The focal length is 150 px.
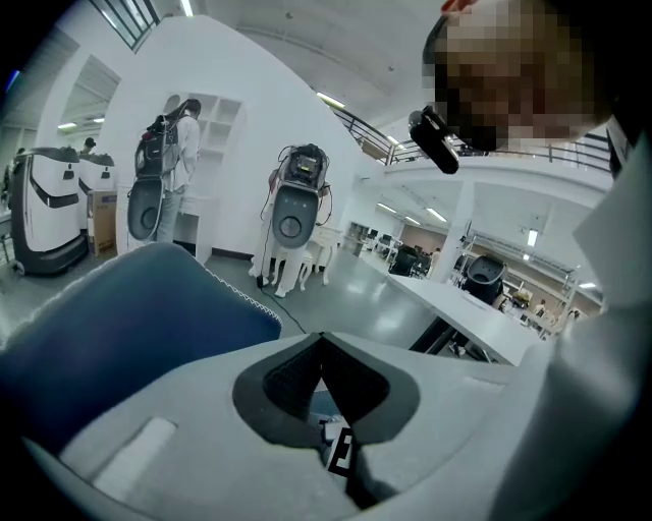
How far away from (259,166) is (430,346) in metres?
2.194

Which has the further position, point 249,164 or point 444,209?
point 444,209

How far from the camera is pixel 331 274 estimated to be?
264.1 centimetres

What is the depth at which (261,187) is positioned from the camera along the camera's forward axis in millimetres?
1746

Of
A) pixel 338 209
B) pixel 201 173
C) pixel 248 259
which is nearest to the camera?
pixel 201 173

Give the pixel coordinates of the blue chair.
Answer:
(133, 315)

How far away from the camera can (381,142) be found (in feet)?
12.245

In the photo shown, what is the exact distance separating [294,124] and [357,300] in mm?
2437

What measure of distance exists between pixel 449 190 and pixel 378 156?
234.9 centimetres

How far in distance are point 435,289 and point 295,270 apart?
1170mm

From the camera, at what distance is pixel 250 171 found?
160.6cm

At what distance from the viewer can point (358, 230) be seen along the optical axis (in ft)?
18.751

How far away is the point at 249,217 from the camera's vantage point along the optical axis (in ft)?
5.987

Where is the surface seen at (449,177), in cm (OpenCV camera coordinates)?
(245.0, -156.3, 228.8)

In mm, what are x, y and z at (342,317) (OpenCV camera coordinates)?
(201, 612, 1503)

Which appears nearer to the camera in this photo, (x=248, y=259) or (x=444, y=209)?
(x=248, y=259)

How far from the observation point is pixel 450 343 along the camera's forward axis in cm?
144.5

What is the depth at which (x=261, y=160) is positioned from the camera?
63.39 inches
